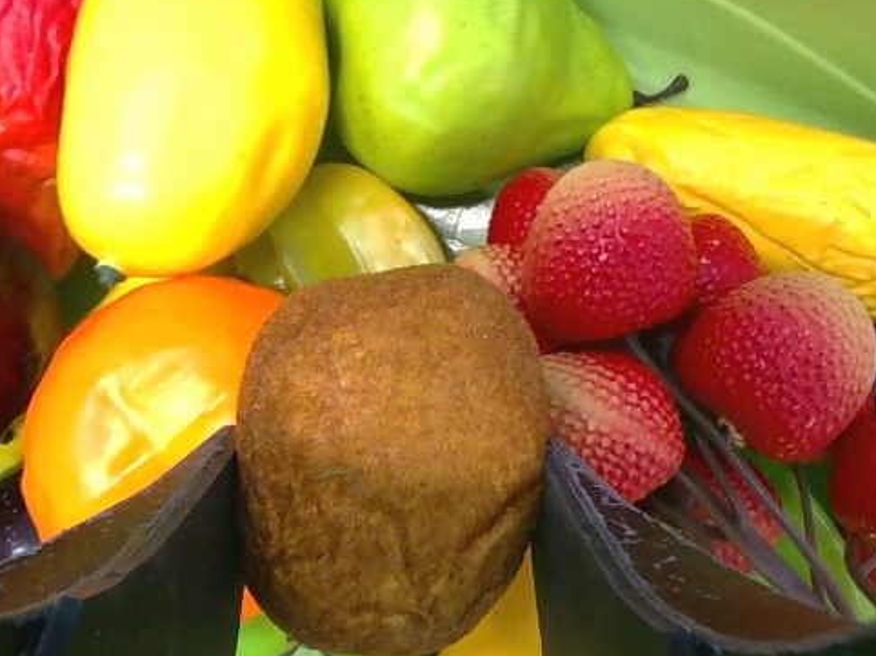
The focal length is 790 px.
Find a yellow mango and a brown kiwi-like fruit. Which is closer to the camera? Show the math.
Yellow mango: at (193, 80), depth ≈ 17.4 cm
Brown kiwi-like fruit: at (391, 451), depth ≈ 11.6 cm
Depths: 11.6 < 17.4
Closer to the camera: brown kiwi-like fruit
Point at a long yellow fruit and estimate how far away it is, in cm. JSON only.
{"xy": [827, 209], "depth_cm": 19.8}
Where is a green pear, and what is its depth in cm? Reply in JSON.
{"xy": [466, 44], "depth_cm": 18.9}
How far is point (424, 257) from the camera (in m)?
0.217
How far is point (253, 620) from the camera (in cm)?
20.5
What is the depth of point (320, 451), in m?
0.117
